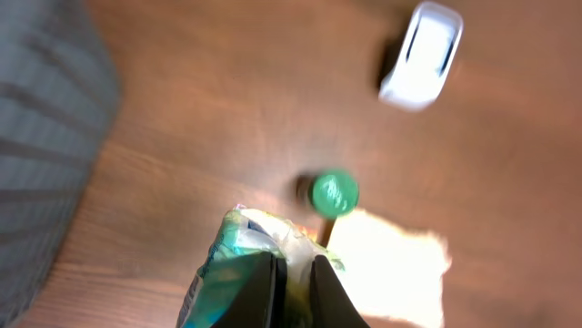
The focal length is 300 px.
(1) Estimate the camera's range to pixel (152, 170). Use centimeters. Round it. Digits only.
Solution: 43
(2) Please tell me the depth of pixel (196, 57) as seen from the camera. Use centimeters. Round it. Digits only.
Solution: 46
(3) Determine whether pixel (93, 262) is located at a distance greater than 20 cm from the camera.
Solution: Yes.
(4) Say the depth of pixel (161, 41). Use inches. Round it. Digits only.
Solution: 18
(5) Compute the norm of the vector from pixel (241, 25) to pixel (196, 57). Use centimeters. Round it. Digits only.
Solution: 9
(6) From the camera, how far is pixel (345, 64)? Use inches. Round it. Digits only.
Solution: 20
